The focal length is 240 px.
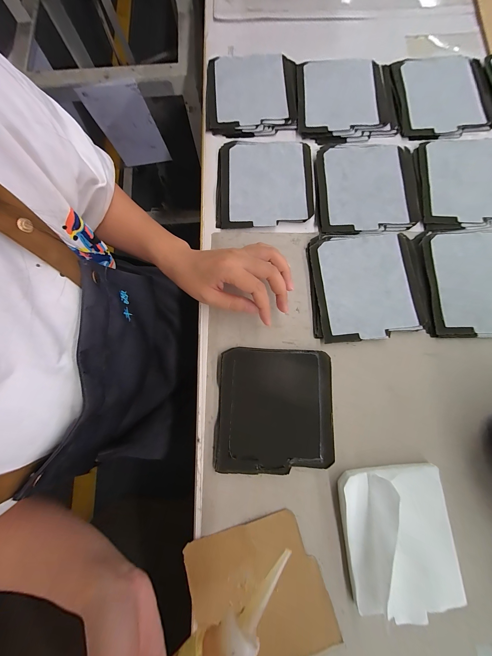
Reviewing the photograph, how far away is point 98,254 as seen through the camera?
0.921ft

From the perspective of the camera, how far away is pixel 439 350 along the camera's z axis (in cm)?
29.3

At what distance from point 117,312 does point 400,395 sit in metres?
0.352

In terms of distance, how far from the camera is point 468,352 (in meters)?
0.290

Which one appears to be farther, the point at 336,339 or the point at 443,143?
the point at 443,143

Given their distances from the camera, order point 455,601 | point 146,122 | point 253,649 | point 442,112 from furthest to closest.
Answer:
1. point 146,122
2. point 442,112
3. point 455,601
4. point 253,649

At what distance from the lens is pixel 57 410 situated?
0.223 m

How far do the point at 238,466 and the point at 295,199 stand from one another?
13.82 inches

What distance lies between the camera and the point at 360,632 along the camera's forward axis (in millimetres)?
239

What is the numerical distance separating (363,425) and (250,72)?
1.754ft

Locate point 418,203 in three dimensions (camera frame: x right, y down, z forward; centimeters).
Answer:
(24.0, -17.2, 33.0)

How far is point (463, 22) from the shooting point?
0.389m

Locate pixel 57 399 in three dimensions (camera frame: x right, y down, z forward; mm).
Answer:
(-177, 67, 224)

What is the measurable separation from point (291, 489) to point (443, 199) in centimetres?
42.6

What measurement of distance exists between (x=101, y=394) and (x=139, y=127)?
68.3cm

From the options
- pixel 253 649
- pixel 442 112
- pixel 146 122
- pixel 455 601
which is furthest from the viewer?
pixel 146 122

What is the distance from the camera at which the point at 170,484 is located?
610mm

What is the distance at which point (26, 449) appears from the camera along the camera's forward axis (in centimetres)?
20.4

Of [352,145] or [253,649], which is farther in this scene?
[352,145]

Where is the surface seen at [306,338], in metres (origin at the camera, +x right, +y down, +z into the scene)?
(0.077, 0.013, 0.302)

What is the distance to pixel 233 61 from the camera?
37.6 cm

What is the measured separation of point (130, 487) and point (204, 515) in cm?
45.3

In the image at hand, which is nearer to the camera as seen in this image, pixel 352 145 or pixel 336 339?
pixel 336 339
